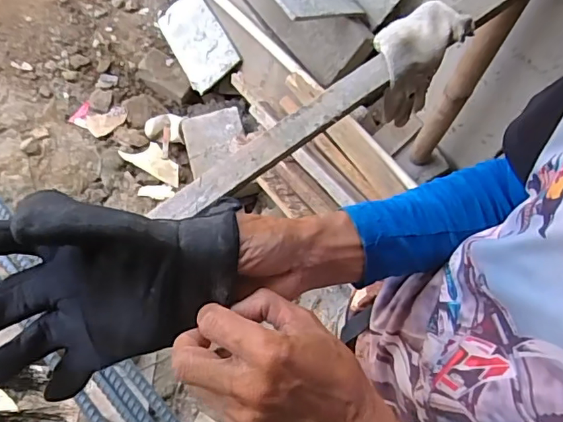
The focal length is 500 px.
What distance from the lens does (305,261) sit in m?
0.390

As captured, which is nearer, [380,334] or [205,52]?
[380,334]

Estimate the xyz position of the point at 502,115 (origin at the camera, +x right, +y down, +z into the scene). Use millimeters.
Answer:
(521, -224, 1173)

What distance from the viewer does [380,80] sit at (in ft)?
2.172

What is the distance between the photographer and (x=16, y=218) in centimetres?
32.1

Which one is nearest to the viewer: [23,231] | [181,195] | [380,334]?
[23,231]

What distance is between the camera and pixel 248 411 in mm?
309

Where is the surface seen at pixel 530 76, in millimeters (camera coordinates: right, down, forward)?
(520, -280, 1041)

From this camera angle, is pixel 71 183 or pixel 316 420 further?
pixel 71 183

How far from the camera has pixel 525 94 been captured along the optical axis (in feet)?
3.534

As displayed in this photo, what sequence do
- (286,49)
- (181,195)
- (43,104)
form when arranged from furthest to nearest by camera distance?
(43,104) → (286,49) → (181,195)

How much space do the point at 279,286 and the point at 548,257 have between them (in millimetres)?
185

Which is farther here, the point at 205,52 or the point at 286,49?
the point at 205,52

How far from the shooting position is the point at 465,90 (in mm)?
1085

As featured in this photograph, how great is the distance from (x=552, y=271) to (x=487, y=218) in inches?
6.38

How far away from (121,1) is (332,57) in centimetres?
84.2

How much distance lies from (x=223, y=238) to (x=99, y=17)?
5.773ft

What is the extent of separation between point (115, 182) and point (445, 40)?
4.057ft

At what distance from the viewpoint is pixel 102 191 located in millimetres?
1626

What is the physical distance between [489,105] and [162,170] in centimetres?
104.0

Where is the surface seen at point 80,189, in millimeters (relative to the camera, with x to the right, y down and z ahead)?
(-643, -69, 1624)

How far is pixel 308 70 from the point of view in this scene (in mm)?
1537

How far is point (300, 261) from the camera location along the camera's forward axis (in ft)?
1.268
